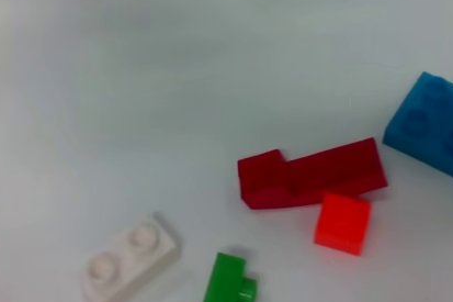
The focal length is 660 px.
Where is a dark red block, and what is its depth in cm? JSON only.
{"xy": [308, 174], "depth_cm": 22.6}
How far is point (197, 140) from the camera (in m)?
0.250
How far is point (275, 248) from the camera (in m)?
0.221
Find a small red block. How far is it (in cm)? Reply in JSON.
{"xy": [344, 222], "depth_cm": 21.6}
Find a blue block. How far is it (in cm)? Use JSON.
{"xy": [442, 124], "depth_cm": 23.4}
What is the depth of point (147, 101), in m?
0.262
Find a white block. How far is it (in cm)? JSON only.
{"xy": [129, 261], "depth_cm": 21.6}
